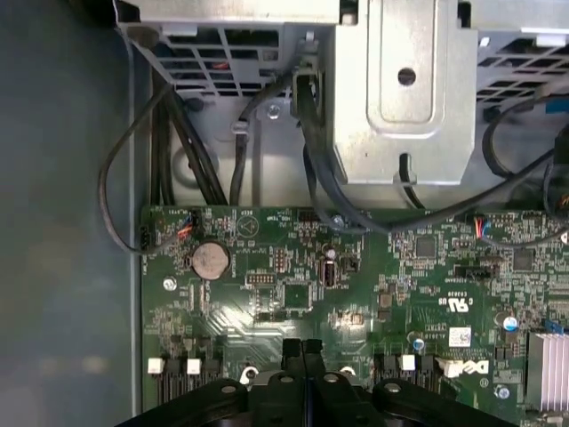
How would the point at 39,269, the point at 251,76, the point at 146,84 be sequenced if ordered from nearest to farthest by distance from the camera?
the point at 39,269 < the point at 251,76 < the point at 146,84

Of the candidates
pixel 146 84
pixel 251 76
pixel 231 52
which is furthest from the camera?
pixel 146 84

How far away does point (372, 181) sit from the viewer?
11.8 cm

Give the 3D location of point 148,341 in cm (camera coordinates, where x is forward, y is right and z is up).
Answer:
(20.1, -7.6, -7.1)

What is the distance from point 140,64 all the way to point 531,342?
0.273 meters

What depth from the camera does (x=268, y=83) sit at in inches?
7.00

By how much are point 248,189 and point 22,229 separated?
0.124m

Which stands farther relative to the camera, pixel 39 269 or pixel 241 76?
pixel 241 76

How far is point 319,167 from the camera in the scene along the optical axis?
0.131m

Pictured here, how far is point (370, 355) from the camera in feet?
0.671

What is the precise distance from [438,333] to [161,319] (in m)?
0.161

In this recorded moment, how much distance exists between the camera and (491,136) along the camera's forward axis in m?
0.188

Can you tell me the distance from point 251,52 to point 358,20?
1.84 inches

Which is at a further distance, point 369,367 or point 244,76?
point 369,367

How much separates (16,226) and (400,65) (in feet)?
0.429

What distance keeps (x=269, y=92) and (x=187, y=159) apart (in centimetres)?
6.5

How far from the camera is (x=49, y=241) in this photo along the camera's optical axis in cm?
12.1

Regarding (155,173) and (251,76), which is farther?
(155,173)

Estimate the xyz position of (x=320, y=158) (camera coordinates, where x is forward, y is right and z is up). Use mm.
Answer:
(129, 14, 21)

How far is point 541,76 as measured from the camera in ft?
0.531

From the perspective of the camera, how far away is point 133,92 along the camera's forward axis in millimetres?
187

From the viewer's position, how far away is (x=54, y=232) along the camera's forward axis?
12.4cm

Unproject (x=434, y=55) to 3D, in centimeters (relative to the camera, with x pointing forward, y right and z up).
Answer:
(11.7, 5.1, 5.4)
